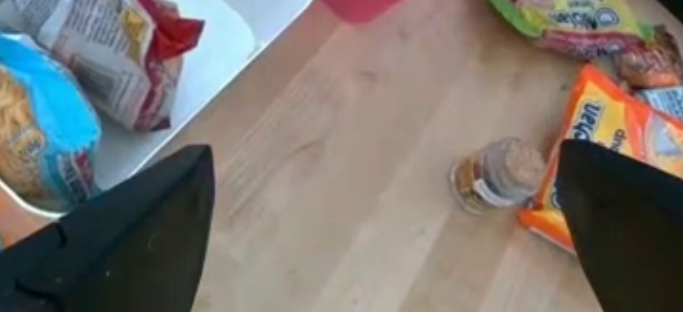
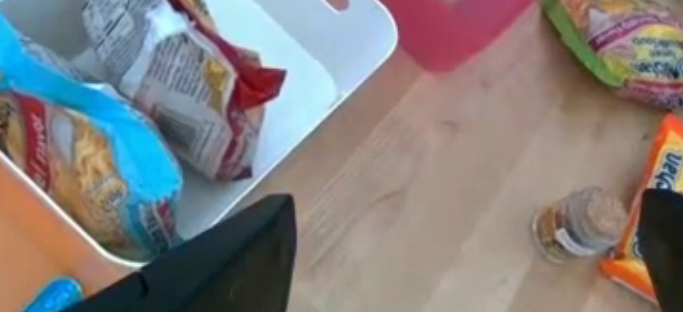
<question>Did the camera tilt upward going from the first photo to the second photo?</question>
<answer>yes</answer>
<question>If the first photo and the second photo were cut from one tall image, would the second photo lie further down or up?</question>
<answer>up</answer>
